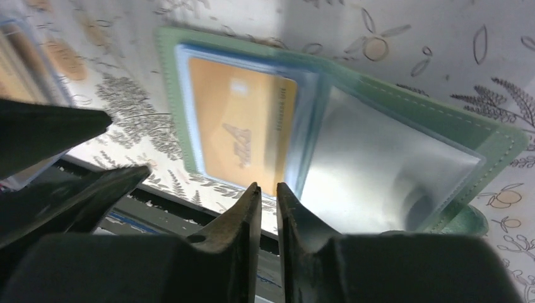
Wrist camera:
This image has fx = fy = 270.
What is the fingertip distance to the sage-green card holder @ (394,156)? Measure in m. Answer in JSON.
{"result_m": 0.065}
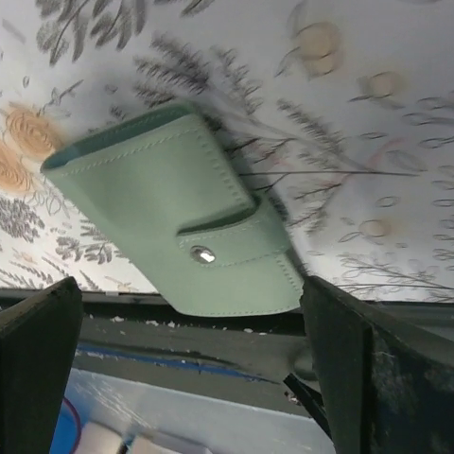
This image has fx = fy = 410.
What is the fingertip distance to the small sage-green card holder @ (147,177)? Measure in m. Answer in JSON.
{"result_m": 0.041}
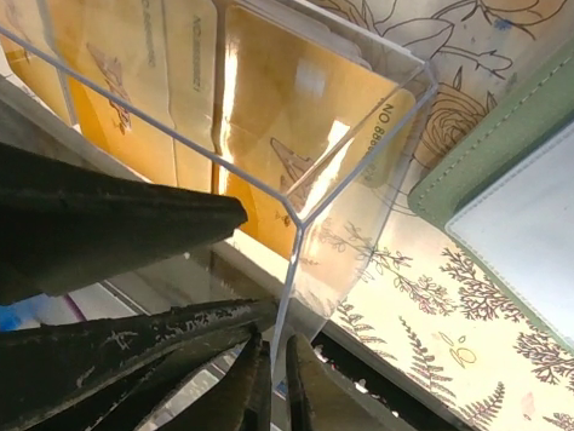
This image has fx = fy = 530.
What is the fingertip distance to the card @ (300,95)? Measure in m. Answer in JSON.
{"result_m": 0.069}
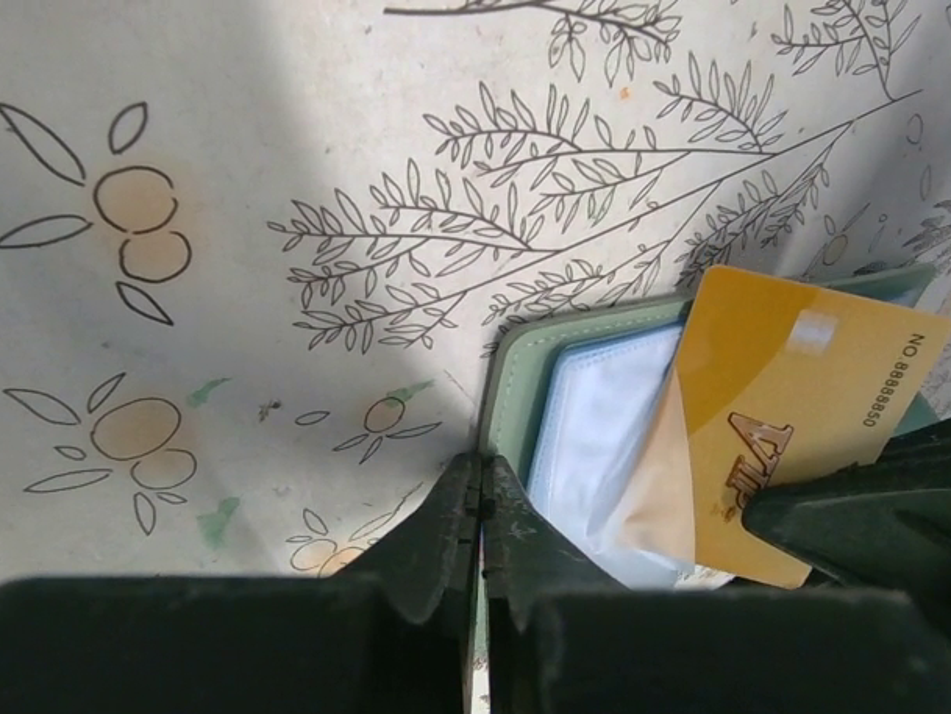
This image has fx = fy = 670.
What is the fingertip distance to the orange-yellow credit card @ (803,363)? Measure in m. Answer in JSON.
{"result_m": 0.078}
